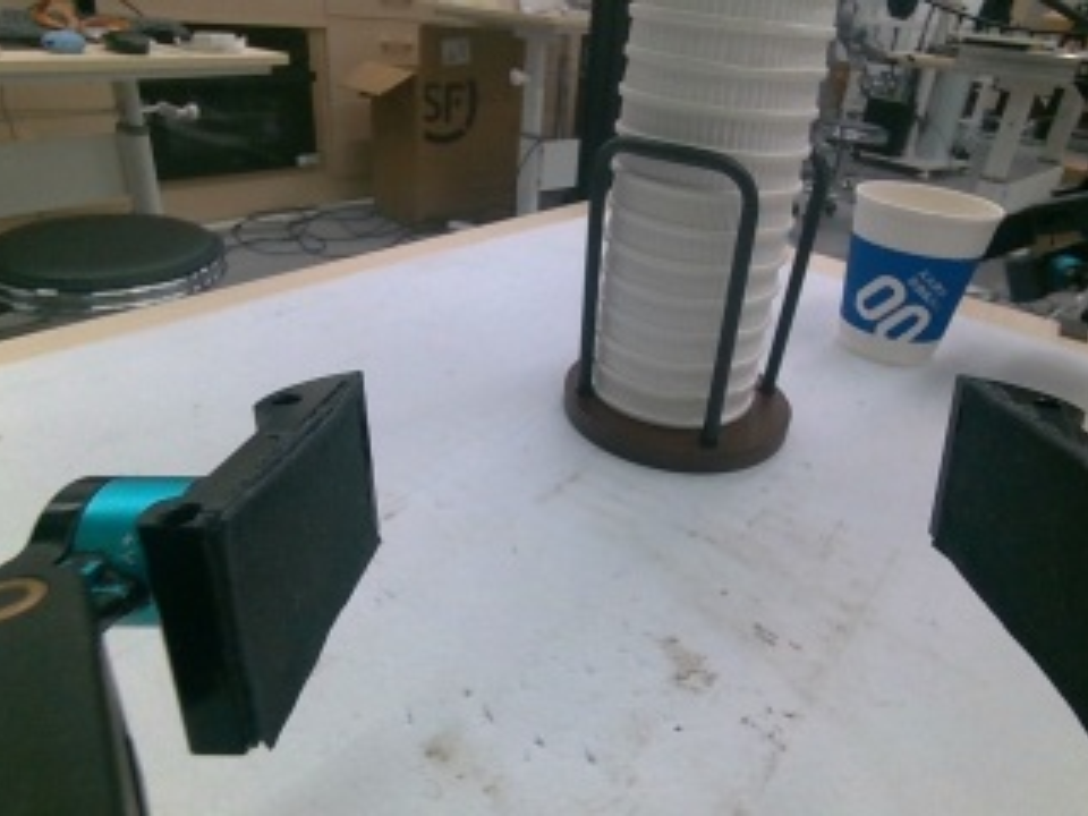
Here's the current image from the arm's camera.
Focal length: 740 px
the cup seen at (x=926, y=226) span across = 6.3 centimeters
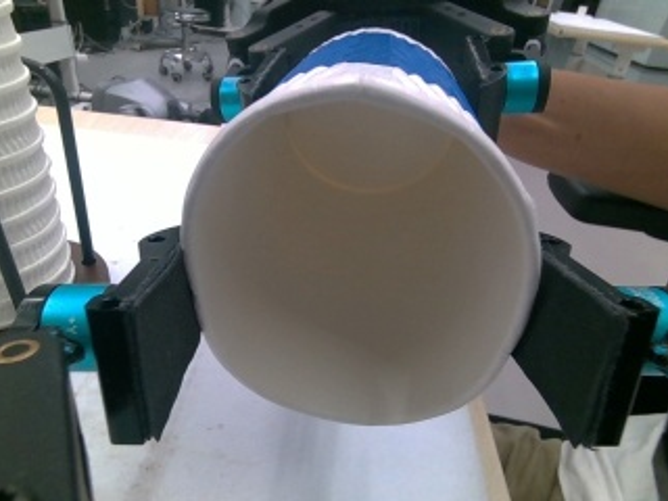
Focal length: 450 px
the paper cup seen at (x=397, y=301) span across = 6.7 centimeters
